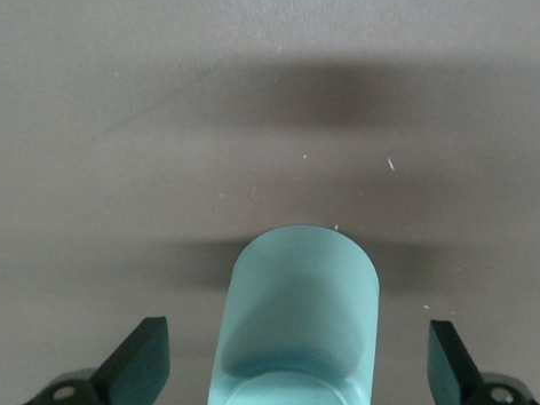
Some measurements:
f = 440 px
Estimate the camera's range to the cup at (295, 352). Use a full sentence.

Seen from the camera, the cup at (295, 352) lies at a depth of 14.4 cm.

